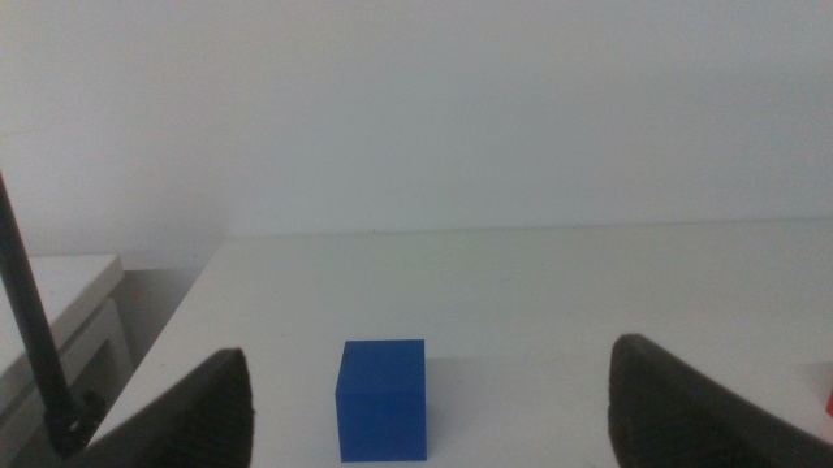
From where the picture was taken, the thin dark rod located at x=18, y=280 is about 39.5 centimeters away.
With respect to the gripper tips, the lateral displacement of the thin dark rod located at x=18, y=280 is 26.9 centimeters left.
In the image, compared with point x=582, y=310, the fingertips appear lower.
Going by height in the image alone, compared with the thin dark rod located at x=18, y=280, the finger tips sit lower.
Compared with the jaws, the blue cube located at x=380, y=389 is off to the left.
